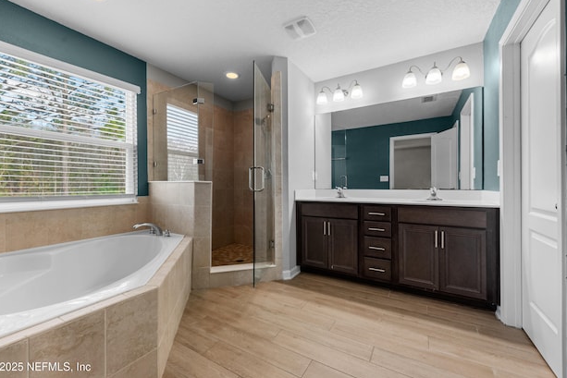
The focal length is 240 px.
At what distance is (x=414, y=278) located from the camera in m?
2.10

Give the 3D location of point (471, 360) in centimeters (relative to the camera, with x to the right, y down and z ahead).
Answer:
(105, 96, 134)

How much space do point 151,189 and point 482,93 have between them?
3479 mm

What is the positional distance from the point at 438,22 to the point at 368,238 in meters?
1.97

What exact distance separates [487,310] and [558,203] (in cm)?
127

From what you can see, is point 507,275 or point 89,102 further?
point 89,102

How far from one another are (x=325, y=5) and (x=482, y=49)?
164 cm

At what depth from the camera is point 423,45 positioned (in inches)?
91.4

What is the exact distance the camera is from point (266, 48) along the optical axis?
2428mm

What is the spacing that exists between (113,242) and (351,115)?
2873 millimetres

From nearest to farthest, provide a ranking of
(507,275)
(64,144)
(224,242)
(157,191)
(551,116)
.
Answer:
(551,116), (507,275), (64,144), (157,191), (224,242)

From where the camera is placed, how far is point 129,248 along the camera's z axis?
7.43 ft

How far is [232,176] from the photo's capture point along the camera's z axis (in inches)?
153

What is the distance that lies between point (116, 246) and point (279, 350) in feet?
5.82

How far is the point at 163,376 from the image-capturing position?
1232mm

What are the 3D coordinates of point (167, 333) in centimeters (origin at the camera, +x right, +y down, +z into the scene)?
(-67, 84, 140)

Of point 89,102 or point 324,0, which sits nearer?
point 324,0

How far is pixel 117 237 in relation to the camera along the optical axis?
7.41ft

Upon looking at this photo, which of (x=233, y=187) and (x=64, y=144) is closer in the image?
(x=64, y=144)

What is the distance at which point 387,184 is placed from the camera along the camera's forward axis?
2.74 meters

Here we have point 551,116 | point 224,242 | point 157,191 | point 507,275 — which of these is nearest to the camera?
point 551,116

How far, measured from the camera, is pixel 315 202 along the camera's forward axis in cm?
260

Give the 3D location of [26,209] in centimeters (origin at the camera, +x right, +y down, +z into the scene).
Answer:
(-195, 15, 183)
